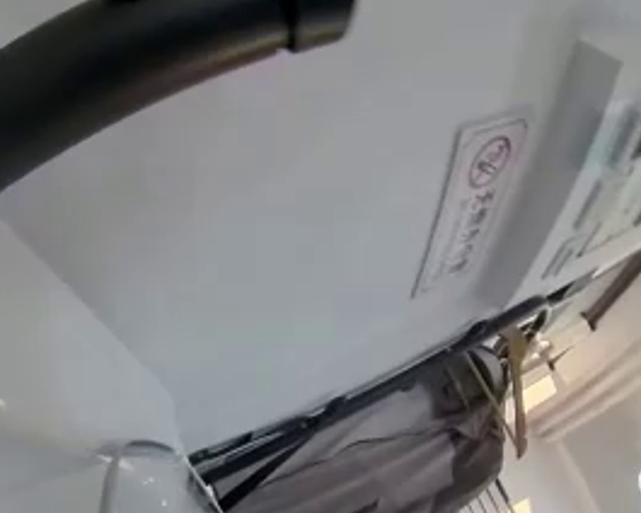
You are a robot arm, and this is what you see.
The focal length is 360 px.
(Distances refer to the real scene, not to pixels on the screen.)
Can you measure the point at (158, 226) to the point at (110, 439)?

14.8 cm

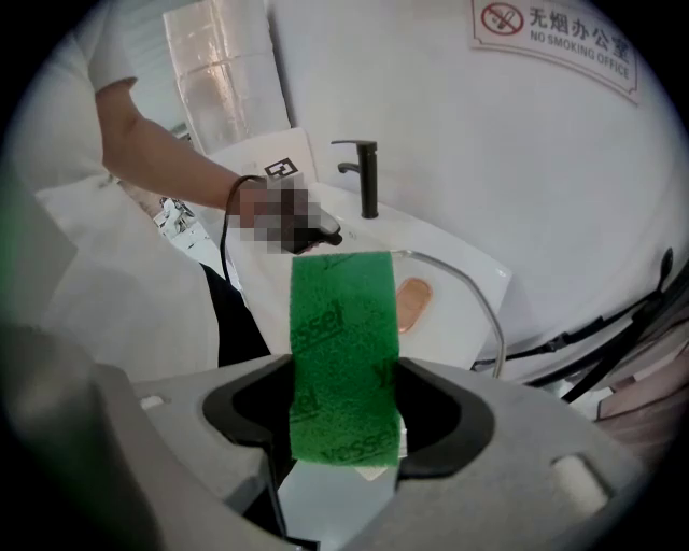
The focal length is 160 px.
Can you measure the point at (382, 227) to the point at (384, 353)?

32.1 cm

